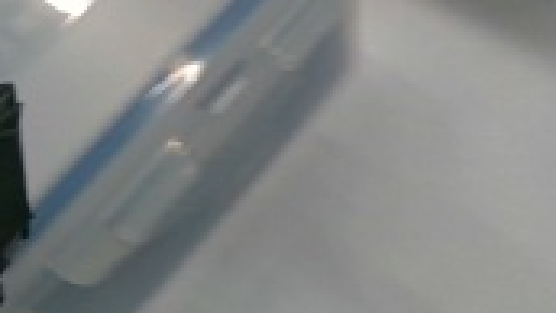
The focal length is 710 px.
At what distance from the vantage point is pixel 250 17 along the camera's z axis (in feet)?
0.409

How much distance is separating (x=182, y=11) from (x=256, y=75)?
0.019 metres

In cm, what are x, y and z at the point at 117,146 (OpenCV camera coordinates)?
(-2.7, -0.2, 11.6)

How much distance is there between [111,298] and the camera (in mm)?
178

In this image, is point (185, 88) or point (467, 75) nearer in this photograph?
point (185, 88)

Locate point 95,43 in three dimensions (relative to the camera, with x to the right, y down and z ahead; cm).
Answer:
(-3.3, -2.1, 12.5)

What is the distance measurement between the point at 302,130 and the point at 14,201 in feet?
0.372

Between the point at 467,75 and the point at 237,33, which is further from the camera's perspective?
the point at 467,75

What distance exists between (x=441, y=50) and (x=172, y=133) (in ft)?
0.334

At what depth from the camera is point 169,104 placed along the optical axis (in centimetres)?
11.9

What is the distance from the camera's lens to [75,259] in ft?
0.390

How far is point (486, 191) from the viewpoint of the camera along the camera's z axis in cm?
17.9

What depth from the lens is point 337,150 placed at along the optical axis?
0.618 ft

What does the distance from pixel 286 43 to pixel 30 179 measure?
0.053m

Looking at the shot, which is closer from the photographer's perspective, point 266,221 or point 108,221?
point 108,221

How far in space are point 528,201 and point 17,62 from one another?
0.404 ft

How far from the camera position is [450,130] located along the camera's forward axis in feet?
0.612

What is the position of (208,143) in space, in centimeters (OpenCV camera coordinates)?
(-1.3, -0.3, 13.1)

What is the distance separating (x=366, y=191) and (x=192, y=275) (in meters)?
0.049

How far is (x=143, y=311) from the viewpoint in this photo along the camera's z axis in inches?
6.94

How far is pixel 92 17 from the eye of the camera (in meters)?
0.127
